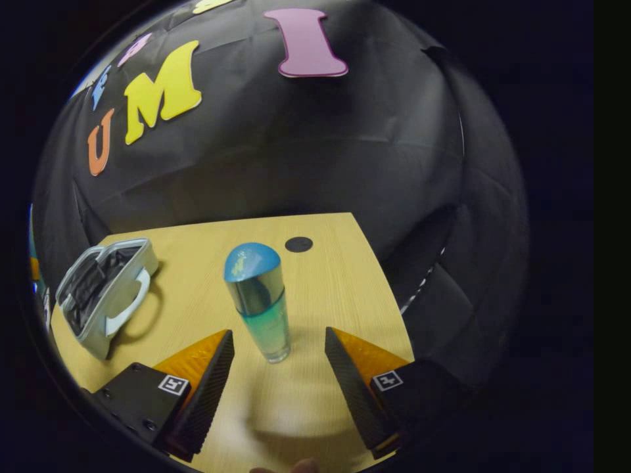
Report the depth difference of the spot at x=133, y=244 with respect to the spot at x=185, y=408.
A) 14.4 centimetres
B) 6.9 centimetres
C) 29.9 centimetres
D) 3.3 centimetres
C)

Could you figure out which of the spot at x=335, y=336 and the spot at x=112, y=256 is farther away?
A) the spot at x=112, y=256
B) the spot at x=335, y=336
A)

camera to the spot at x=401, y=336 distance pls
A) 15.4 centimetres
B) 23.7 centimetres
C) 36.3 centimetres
B)

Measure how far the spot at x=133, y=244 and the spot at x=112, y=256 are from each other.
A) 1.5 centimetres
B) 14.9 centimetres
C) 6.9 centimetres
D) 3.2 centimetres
C)

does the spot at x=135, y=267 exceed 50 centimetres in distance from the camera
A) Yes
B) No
B)

